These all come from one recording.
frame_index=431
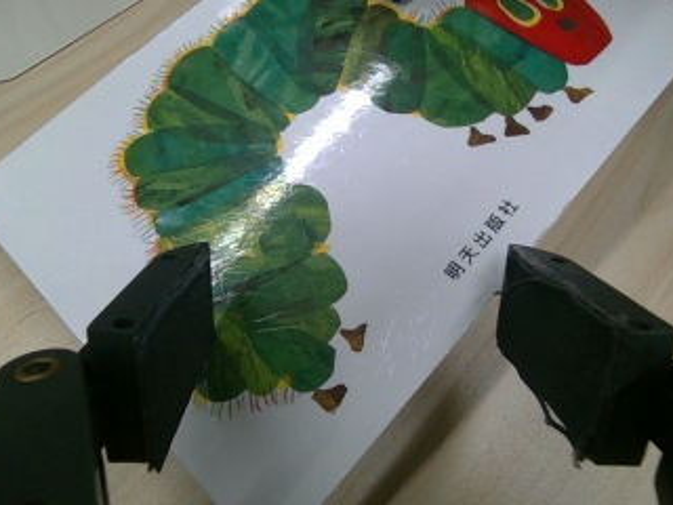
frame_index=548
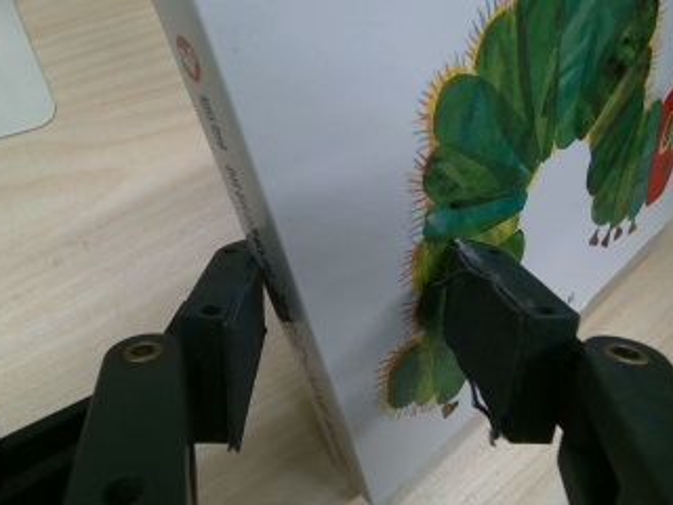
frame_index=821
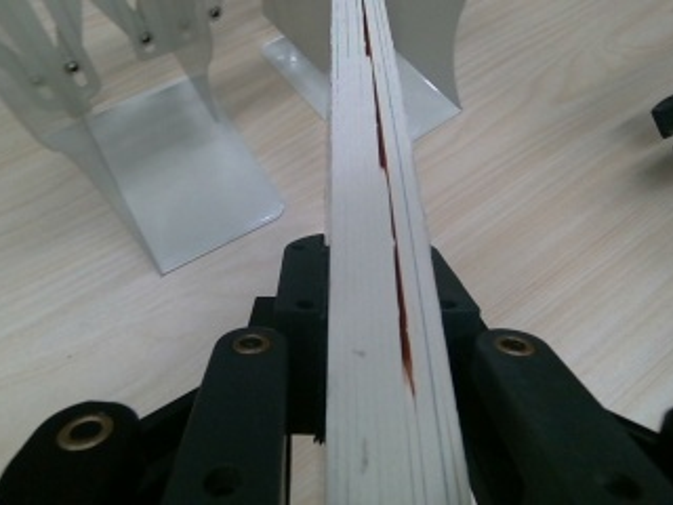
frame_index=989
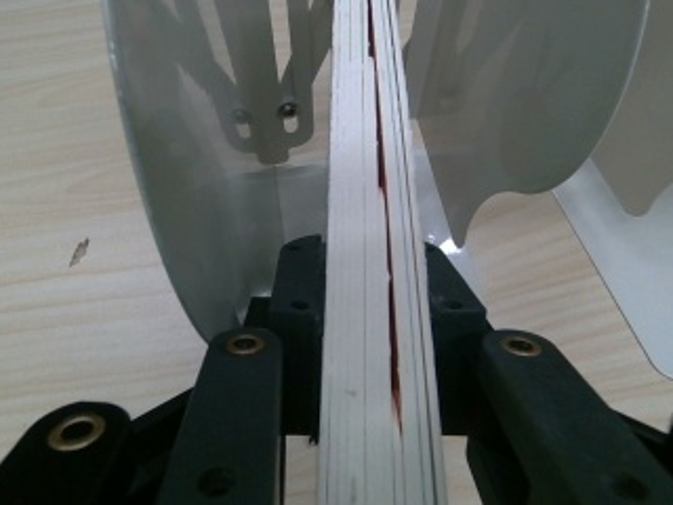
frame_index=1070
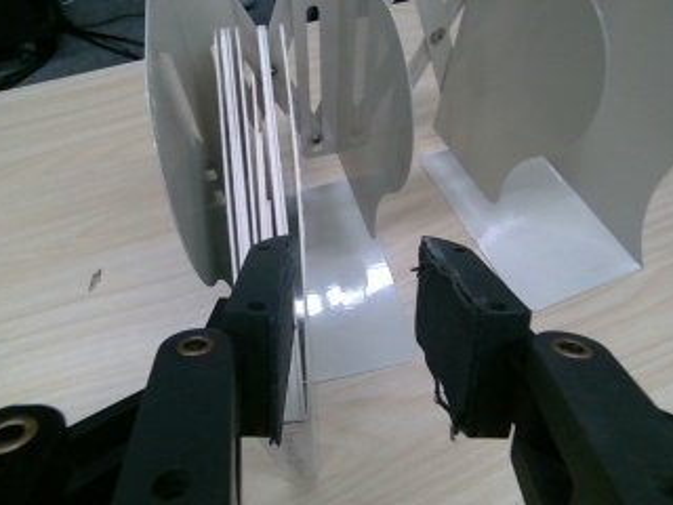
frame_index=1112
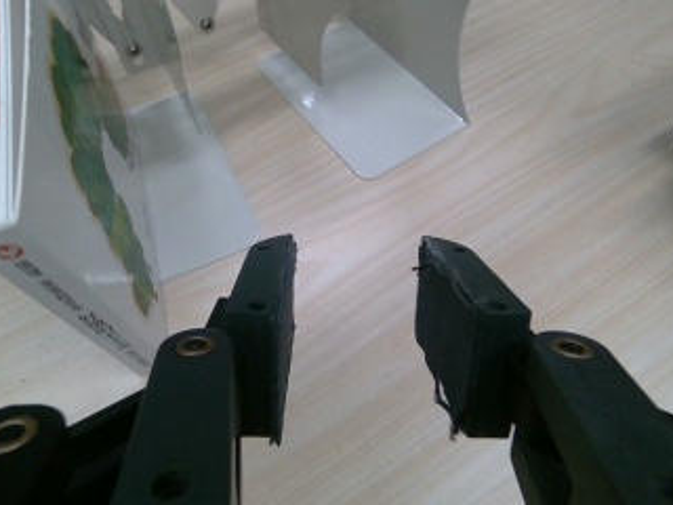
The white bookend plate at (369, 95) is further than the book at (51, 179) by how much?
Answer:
18 cm
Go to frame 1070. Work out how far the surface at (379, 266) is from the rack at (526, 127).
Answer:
11 cm
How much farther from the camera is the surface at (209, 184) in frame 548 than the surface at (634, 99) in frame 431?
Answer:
4 cm
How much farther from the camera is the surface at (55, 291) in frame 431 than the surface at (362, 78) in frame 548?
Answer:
3 cm
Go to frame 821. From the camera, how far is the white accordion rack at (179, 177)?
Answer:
29 cm
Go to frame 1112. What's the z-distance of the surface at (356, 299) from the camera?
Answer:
24 cm
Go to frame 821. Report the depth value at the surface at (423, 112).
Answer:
32 cm
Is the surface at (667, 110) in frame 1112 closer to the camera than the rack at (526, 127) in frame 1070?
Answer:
nope
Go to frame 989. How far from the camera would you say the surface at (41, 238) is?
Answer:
22 cm
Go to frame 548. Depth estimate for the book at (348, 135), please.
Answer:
7 cm
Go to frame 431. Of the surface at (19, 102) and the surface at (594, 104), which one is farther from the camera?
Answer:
the surface at (19, 102)
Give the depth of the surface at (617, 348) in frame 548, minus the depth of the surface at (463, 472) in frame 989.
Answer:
-11 cm
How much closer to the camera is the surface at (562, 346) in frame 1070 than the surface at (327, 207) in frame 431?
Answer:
4 cm
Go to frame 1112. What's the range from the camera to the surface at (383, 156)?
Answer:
29 cm
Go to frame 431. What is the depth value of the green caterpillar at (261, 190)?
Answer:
11 cm
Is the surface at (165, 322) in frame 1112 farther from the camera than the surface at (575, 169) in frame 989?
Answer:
yep
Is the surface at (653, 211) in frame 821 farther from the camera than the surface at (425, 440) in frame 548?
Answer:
yep
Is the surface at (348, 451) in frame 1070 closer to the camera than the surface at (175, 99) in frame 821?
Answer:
yep
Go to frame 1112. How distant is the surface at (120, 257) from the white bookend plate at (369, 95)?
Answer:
20 cm
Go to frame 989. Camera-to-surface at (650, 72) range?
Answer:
18 cm
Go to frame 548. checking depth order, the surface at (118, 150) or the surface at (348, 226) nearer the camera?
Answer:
the surface at (348, 226)
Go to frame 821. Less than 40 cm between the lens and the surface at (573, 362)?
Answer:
yep
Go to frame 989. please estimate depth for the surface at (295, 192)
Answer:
23 cm
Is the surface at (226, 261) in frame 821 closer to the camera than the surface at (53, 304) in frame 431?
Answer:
nope
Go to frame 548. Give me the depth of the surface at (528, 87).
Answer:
10 cm
